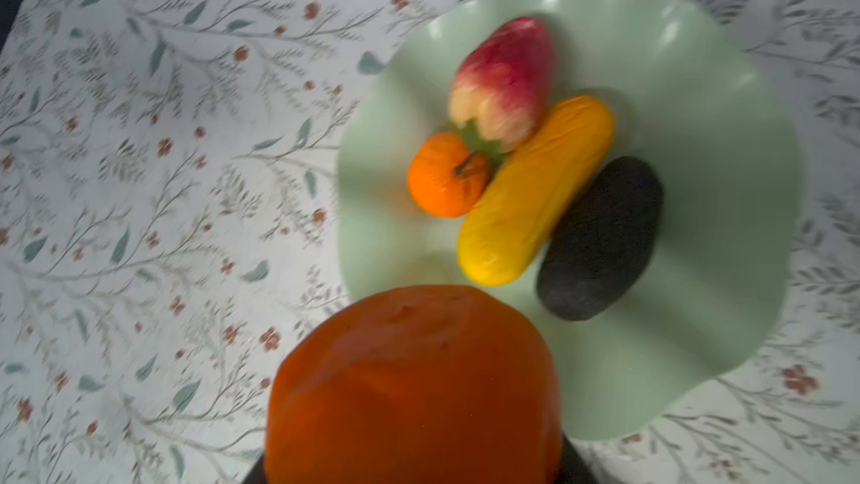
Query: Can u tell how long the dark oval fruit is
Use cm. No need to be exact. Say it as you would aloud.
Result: Nine centimetres.
